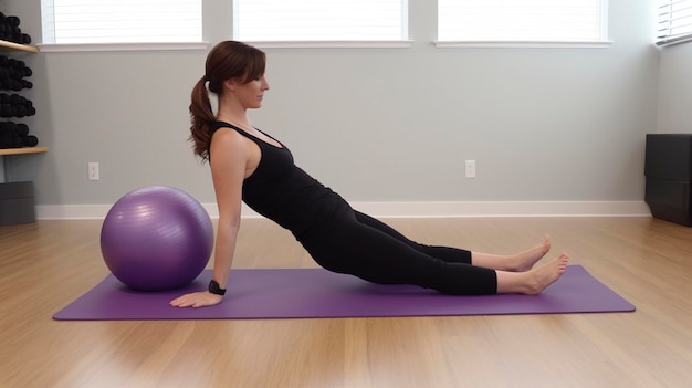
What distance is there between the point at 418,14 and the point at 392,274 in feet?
8.29

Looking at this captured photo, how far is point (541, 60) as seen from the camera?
4.30 metres

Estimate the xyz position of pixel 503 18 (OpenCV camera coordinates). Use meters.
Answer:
(0.99, -1.11, 4.33)

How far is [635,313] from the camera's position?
6.84 feet

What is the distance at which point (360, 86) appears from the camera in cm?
429

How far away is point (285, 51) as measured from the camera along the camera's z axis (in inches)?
168

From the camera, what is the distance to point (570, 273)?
2604 mm

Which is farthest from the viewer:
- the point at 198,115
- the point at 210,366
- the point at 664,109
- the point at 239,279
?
the point at 664,109

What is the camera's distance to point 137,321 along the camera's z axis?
204 cm

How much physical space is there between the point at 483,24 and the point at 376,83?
774 millimetres

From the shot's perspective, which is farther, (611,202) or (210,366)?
(611,202)

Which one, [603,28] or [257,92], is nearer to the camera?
[257,92]

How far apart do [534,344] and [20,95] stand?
12.0ft

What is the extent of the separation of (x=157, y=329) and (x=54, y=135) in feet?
9.34

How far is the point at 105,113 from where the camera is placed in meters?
4.33

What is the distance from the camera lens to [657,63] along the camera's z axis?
4316mm

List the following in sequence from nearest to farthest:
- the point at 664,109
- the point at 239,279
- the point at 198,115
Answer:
the point at 198,115 → the point at 239,279 → the point at 664,109

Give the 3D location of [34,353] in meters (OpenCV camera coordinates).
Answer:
(-0.80, 0.41, 1.76)

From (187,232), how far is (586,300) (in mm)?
1321

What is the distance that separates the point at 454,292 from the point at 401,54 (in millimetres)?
2361

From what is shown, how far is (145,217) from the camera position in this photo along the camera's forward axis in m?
2.25

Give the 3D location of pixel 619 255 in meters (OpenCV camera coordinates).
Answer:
(1.20, 0.27, 3.02)

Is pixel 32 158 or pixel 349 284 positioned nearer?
pixel 349 284
